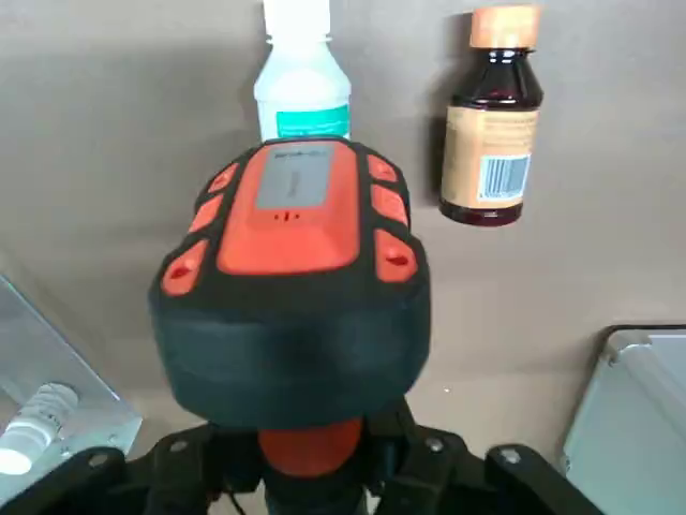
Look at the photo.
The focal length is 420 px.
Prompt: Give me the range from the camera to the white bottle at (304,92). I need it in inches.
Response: about 7.0 in

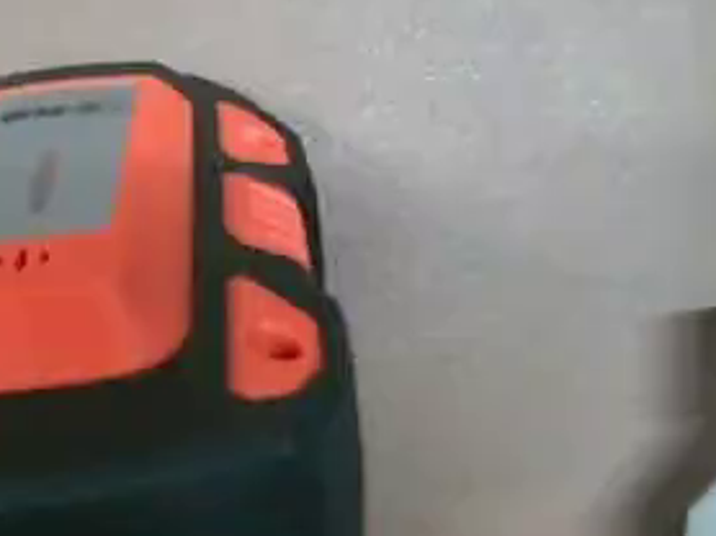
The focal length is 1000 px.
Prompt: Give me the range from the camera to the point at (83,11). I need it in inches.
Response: about 6.6 in

